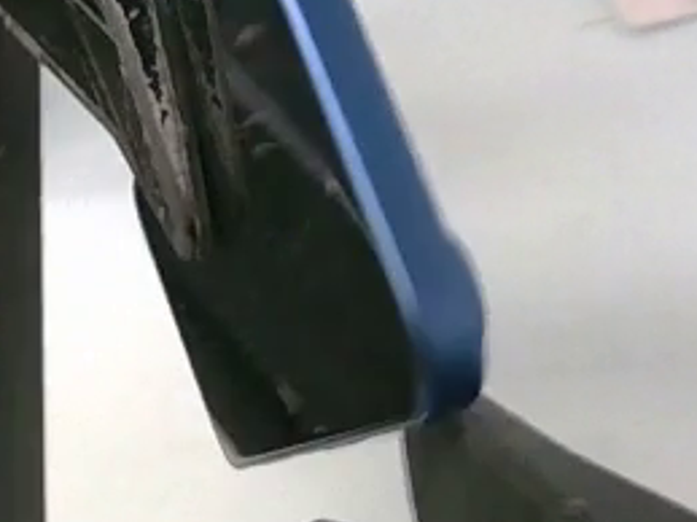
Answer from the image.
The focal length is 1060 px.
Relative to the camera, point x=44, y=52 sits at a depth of 7.8 in.
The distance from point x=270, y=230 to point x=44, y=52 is 3.0 in.
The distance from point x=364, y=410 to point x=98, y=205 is 17.6 in.
